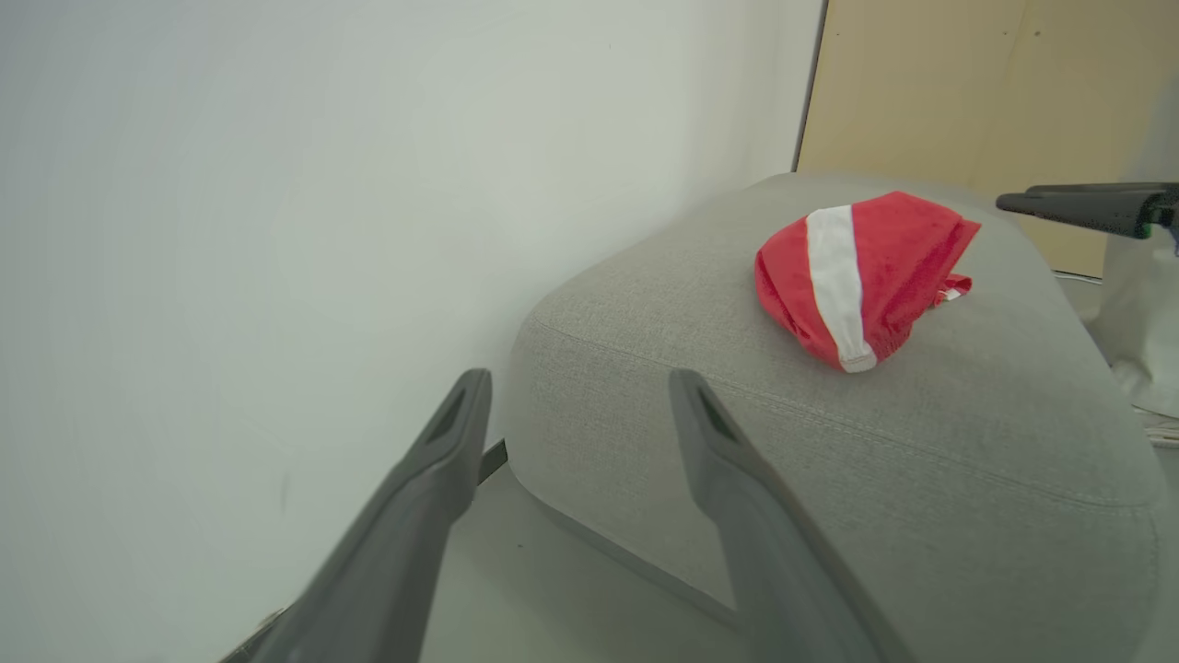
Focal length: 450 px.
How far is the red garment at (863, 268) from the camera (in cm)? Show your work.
Real size: about 13.1 cm
Edges: (789, 330), (940, 205)
Apparent size = sqrt((940 - 789)^2 + (330 - 205)^2) = 196 px
Distance from the camera = focal length * real size / apparent size = 450 * 13.1 / 196 = 30.1 cm
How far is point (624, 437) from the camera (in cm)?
39.4
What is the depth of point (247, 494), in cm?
39.5
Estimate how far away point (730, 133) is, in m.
1.075
